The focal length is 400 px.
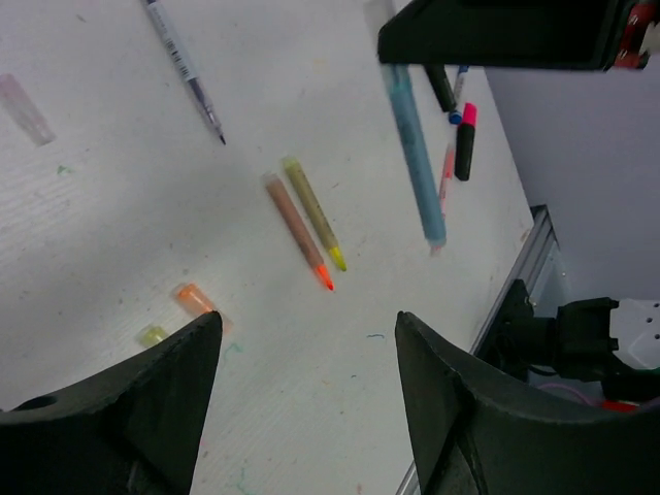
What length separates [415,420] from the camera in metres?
0.118

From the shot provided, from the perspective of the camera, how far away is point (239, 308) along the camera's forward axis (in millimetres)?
280

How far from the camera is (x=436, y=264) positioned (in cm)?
46.3

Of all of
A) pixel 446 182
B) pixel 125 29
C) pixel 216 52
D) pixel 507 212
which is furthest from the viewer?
pixel 507 212

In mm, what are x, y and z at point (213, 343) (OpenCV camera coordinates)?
(-41, 31, 135)

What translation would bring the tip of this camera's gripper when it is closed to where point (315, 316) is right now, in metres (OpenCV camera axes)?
(-0.009, 0.029, 0.180)

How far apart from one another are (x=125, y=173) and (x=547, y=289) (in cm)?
68.1

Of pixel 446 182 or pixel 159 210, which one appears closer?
pixel 159 210

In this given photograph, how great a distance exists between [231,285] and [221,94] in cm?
13.5

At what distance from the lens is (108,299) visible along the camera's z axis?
8.77 inches

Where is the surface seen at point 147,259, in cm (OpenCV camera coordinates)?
(-11.3, 0.5, 23.9)

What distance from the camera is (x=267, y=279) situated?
0.979 ft

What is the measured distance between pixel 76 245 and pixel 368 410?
0.268 meters

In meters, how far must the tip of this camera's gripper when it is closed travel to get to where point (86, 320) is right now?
0.143

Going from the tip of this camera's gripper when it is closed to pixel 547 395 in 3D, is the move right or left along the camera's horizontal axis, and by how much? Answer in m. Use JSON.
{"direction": "right", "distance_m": 0.049}

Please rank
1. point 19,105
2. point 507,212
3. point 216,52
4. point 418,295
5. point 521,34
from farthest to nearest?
1. point 507,212
2. point 418,295
3. point 216,52
4. point 19,105
5. point 521,34

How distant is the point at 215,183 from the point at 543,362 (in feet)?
1.396

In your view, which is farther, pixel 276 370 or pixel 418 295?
pixel 418 295

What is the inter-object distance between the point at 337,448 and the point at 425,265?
0.211m

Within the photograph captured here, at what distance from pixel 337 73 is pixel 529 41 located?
0.251 metres

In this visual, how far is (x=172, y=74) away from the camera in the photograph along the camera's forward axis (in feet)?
0.852

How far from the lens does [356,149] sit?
0.382m

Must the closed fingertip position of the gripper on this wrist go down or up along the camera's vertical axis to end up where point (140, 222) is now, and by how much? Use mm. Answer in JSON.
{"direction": "up", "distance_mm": 41}

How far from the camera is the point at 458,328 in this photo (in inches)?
19.13

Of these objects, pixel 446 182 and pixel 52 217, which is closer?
pixel 52 217

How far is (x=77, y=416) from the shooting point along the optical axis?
0.061m

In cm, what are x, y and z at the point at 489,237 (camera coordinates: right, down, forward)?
(21.6, -1.8, 56.8)
